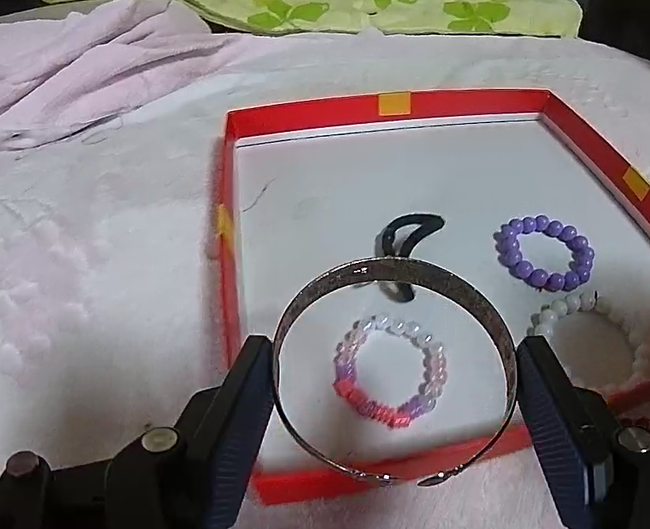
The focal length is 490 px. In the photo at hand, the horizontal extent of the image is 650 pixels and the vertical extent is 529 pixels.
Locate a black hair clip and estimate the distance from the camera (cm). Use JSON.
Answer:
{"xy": [405, 236], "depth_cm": 27.4}

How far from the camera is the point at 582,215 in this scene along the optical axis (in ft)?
0.934

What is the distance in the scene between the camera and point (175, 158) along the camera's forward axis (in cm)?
35.5

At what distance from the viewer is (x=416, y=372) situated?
0.211 metres

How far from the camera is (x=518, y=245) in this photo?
0.255 m

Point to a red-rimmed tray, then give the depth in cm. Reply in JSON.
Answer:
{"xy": [599, 144], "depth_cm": 31.0}

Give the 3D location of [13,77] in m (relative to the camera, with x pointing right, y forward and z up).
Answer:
(-0.326, 0.397, 0.177)

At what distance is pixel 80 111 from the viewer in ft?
1.405

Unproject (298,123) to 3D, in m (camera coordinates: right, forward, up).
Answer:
(-0.021, 0.349, 0.103)

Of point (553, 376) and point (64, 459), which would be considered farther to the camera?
point (64, 459)

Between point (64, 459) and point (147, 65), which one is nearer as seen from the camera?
point (64, 459)

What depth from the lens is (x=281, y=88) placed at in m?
0.443

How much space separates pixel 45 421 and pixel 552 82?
0.536 meters

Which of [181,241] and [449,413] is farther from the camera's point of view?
[181,241]

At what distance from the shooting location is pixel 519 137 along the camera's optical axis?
1.155ft

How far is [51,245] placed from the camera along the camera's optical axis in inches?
11.07

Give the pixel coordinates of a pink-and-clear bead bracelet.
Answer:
(393, 372)

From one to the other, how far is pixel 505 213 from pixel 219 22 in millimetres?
470

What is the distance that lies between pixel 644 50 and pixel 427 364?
1.120 metres

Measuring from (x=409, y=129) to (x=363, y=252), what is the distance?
5.46 inches

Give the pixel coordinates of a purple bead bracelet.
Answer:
(545, 253)

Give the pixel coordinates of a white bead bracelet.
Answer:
(599,327)
